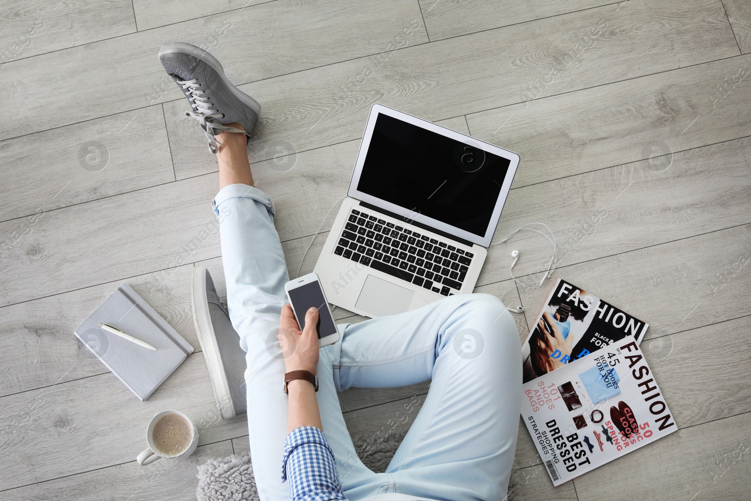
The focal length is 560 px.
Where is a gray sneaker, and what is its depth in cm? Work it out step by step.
Pixel: (219, 345)
Endpoints: (198, 267), (237, 414)
Span in pixels = sqrt((237 - 198)^2 + (414 - 267)^2) = 152 px
True span ≈ 28.4 cm
Distance = focal length * true span / span in pixels = 560 * 28.4 / 152 = 104.6 cm
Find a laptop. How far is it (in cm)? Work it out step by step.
Pixel: (413, 216)
Endpoints: (351, 311), (465, 135)
Span in pixels = sqrt((465 - 351)^2 + (311 - 135)^2) = 210 px
True span ≈ 40.7 cm
Distance = focal length * true span / span in pixels = 560 * 40.7 / 210 = 108.5 cm
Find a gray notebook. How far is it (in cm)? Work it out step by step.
Pixel: (127, 352)
Endpoints: (99, 307), (168, 375)
Span in pixels = sqrt((168 - 99)^2 + (375 - 307)^2) = 97 px
True span ≈ 19.3 cm
Distance = focal length * true span / span in pixels = 560 * 19.3 / 97 = 111.4 cm
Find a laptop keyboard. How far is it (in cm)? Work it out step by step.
Pixel: (404, 254)
Endpoints: (342, 231), (465, 275)
Span in pixels = sqrt((465 - 342)^2 + (275 - 231)^2) = 131 px
True span ≈ 25.6 cm
Distance = focal length * true span / span in pixels = 560 * 25.6 / 131 = 109.4 cm
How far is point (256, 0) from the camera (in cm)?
120.6
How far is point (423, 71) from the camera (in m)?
1.192
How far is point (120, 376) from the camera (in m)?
1.097
